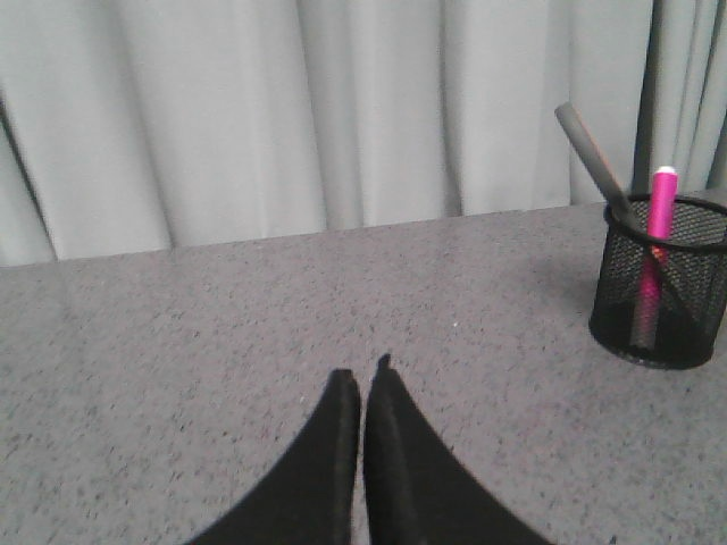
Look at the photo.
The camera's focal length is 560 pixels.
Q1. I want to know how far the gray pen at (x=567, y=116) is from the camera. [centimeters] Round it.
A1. 36 centimeters

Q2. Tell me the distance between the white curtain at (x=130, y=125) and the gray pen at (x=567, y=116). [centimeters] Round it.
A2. 38 centimeters

